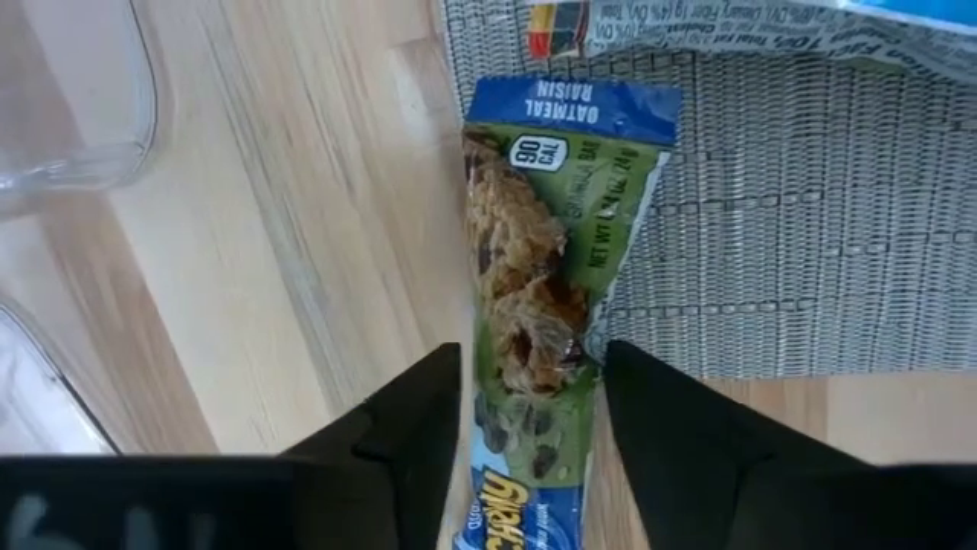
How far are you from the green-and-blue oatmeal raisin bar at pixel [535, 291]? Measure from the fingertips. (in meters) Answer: 0.027
